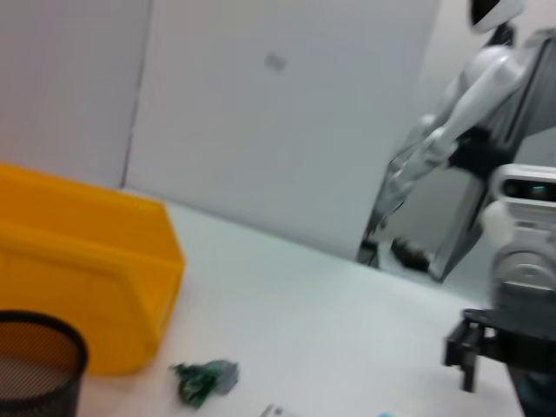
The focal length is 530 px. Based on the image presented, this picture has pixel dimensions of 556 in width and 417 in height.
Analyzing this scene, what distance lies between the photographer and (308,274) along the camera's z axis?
2.417 feet

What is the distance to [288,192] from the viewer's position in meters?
0.851

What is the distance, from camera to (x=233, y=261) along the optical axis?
0.714 m

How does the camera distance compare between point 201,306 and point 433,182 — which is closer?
point 201,306

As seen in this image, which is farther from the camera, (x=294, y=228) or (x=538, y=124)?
(x=538, y=124)

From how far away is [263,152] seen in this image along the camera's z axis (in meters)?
0.837

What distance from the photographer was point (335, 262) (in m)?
0.803

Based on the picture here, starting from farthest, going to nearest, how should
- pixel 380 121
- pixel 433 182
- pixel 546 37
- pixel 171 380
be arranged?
pixel 433 182, pixel 546 37, pixel 380 121, pixel 171 380

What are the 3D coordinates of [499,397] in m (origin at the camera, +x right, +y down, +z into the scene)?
(0.249, 0.204, 0.584)

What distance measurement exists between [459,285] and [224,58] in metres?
1.620

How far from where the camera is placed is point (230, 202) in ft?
2.859

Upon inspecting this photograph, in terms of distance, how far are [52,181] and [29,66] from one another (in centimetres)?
14.5

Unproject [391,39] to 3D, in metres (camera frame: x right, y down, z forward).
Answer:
(0.169, -0.244, 0.759)

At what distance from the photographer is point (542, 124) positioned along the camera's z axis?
6.230 ft

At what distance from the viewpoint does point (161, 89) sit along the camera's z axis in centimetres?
83.2

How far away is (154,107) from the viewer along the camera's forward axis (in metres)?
0.842

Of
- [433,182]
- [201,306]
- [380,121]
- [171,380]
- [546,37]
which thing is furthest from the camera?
[433,182]

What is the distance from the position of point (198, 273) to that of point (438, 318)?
0.330 metres

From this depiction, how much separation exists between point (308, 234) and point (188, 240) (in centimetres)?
21.8

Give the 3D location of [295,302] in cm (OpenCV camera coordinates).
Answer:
(2.9, 11.4, 65.7)

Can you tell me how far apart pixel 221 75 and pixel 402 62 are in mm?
268

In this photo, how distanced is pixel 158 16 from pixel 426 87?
2090mm
